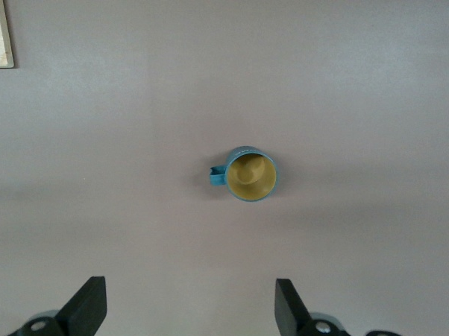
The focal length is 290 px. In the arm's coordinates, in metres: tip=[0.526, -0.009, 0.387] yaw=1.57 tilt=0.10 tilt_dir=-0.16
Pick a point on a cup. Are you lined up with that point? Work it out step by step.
Cup: at (249, 173)
Spot straight below the gripper: (207, 167)
Gap right in the picture ≈ 0.079 m
Gap up in the picture ≈ -0.011 m
Picture right, in the arm's axes = (cos(yaw), sin(yaw)) = (cos(1.57), sin(1.57)) = (0.001, 1.000)
Picture up, in the arm's axes = (-sin(yaw), cos(yaw)) = (-1.000, 0.001)
Move = gap right × picture right + gap up × picture up = 0.079 × (0.001, 1.000) + (-0.011) × (-1.000, 0.001) = (0.011, 0.079) m
Goal = tip + move = (0.526, -0.009) + (0.011, 0.079) = (0.537, 0.070) m
Length of the move = √(0.011² + 0.079²) = 0.080 m
Lined up (within 0.02 m)? 0.080 ≥ 0.02, so no
